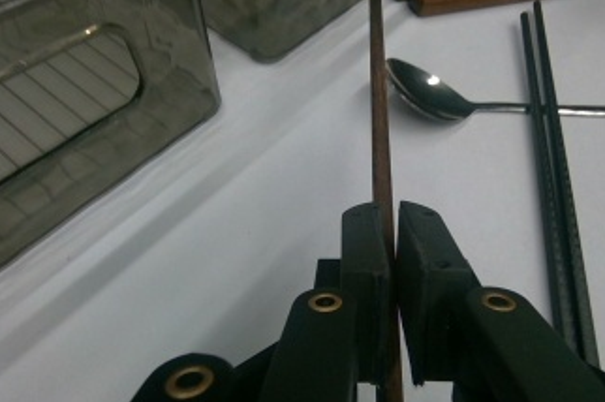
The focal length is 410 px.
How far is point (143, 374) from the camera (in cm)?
13.2
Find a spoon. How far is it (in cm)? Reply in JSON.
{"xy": [431, 96], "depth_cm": 19.5}
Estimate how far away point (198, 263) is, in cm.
15.3
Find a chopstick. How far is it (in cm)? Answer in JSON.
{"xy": [572, 312], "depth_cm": 15.5}
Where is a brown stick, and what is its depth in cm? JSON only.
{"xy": [389, 391], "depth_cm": 8.3}
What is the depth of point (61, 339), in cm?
13.4
